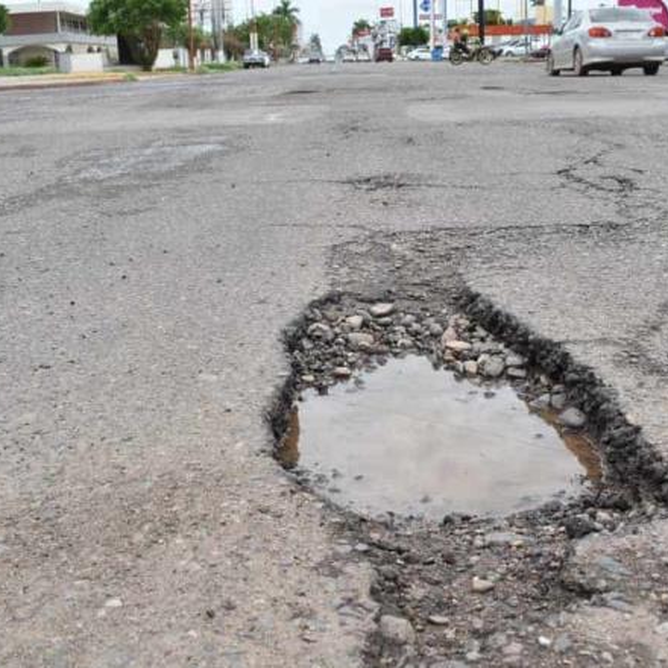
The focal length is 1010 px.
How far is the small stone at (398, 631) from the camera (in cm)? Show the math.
Endpoints: (377, 629), (414, 629)
Physical span ≈ 7.0 cm
Span in the image = 414 - 377 = 37 px
Distance from the camera = focal length * physical span / span in the image = 1010 * 7.0 / 37 = 191.1 cm
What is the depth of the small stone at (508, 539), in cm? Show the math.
Endpoints: (483, 537), (528, 540)
Physical span ≈ 10.4 cm
Span in the image = sqrt((528 - 483)^2 + (540 - 537)^2) = 45 px
Distance from the camera = focal length * physical span / span in the image = 1010 * 10.4 / 45 = 233.4 cm
